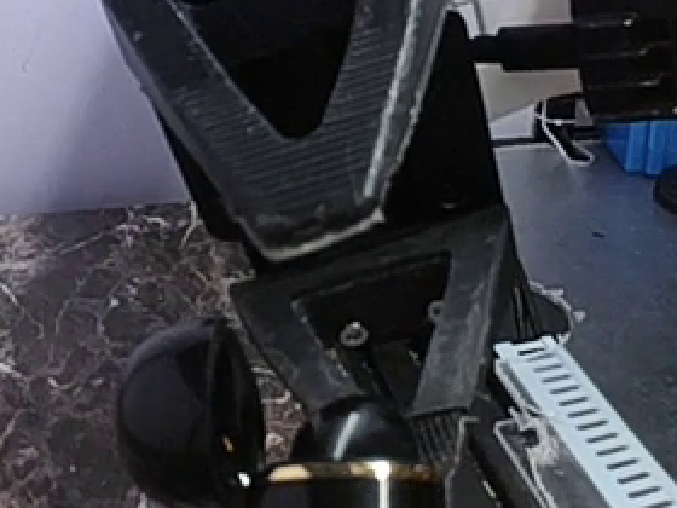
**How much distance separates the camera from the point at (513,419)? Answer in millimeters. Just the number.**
416

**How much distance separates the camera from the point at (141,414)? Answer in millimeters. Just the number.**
85

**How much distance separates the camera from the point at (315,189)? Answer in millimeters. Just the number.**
103

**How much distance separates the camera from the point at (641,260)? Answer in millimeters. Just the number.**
577

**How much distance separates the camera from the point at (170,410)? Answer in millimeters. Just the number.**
83

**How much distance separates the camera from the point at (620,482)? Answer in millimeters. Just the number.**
372

